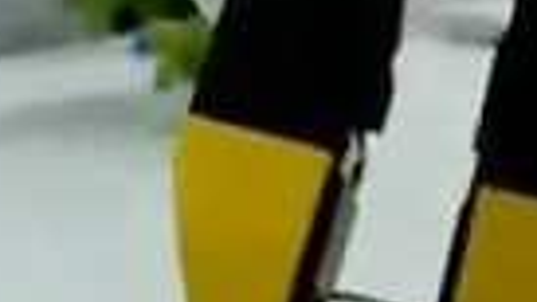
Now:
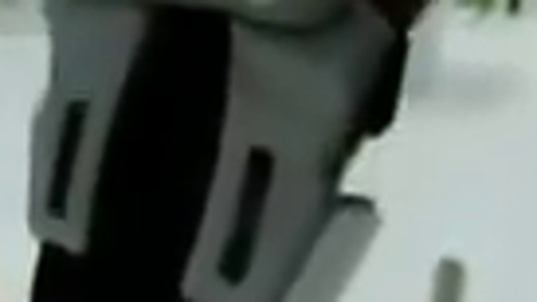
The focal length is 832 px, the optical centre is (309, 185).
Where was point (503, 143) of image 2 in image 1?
hidden
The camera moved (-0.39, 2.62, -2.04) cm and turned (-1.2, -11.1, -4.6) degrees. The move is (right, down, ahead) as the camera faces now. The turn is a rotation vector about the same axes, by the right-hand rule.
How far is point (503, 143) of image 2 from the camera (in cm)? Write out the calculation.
In image 1: hidden, so can't triangulate
Estimated depth ≈ 79.6 cm
